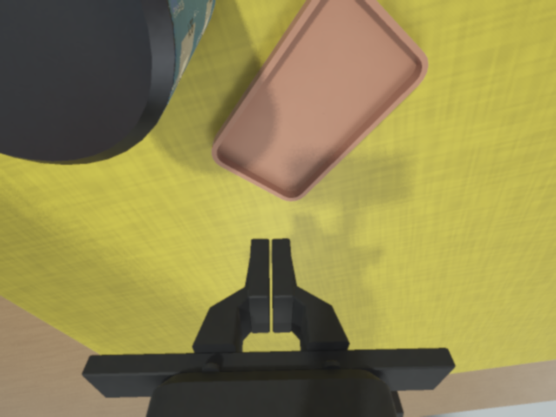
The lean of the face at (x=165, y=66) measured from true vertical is 45°.
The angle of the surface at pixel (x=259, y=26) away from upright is 90°.
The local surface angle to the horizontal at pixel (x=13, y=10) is 0°.
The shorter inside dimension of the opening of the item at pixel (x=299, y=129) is 7.0 cm.
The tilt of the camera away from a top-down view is 43°.
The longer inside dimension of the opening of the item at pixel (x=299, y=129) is 11.9 cm.
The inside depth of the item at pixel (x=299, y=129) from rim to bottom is 0.8 cm.
